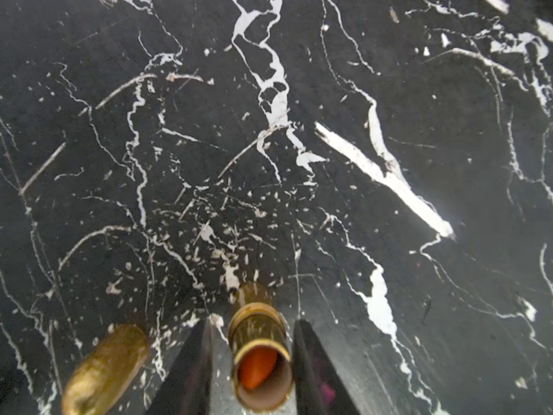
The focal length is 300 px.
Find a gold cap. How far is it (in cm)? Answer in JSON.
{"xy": [103, 375], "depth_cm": 9.9}
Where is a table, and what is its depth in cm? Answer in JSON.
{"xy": [301, 49], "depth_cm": 14.7}
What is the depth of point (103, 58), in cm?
14.1
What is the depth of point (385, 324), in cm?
13.3
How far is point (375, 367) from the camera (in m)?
0.131
